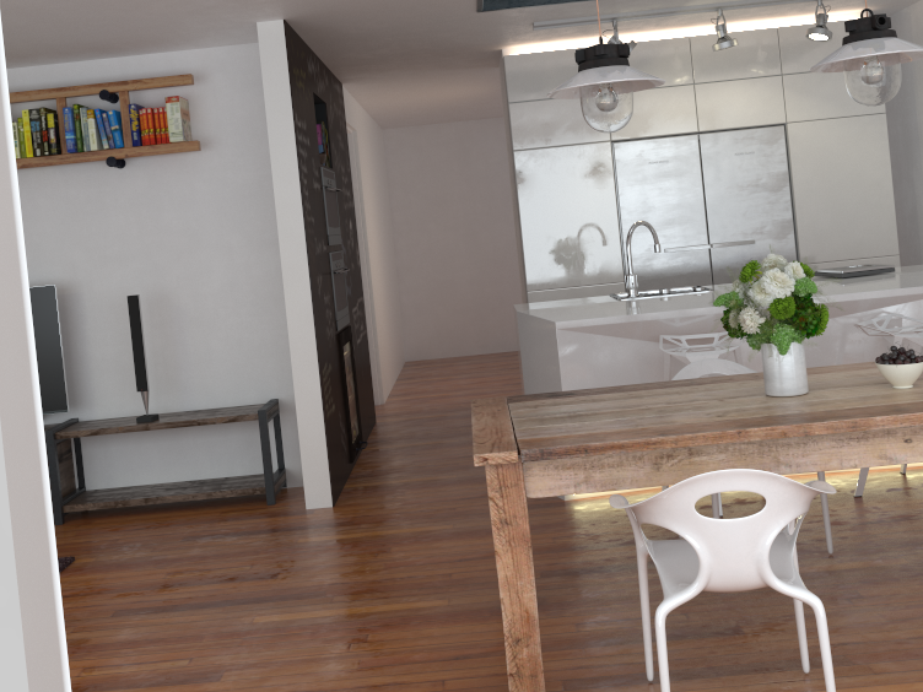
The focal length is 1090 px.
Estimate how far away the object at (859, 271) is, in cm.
577.1
